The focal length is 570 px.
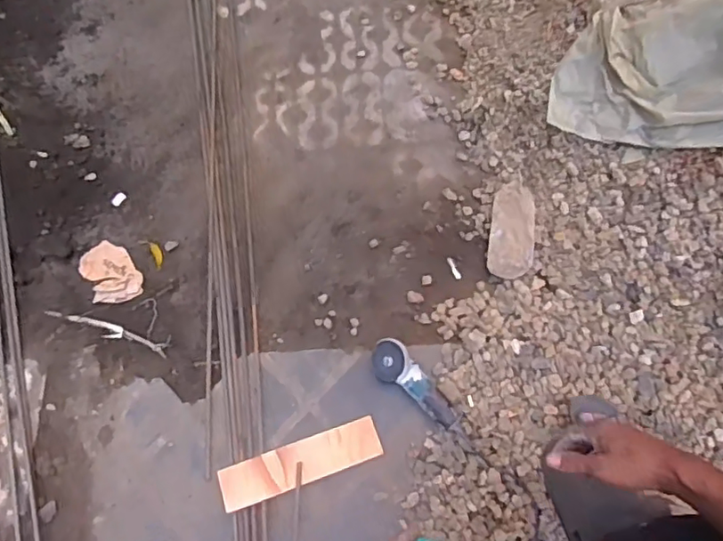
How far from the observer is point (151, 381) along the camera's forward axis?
1.539 metres

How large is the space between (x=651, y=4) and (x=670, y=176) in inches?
17.52

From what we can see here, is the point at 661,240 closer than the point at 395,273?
Yes

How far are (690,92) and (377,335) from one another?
0.982 meters

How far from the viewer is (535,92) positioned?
1.636 metres

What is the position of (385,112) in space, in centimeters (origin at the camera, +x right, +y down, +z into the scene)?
(7.9, -50.7, 181.3)

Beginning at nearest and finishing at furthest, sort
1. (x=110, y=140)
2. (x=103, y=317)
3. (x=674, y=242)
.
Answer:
(x=674, y=242) → (x=103, y=317) → (x=110, y=140)

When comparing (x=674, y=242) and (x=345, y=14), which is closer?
(x=674, y=242)

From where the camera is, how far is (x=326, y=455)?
54.57 inches

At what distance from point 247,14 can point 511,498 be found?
175.4 centimetres

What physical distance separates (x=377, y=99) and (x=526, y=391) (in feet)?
3.342

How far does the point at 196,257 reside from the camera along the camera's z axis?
1.686 meters

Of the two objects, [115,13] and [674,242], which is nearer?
[674,242]

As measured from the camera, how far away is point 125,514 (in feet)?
4.649

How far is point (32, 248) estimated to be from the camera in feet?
5.542

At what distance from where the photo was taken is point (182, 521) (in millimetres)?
1406

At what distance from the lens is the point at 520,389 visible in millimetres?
1411

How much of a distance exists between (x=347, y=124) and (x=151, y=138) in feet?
2.151

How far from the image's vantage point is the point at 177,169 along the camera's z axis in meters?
1.822

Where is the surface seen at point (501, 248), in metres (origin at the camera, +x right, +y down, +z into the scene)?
(0.394, -0.061, 1.588)

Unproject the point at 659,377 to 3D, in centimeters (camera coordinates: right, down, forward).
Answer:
(68.6, 24.7, 130.2)

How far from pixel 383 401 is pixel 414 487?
0.707ft

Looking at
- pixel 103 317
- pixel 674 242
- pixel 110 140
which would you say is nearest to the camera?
pixel 674 242
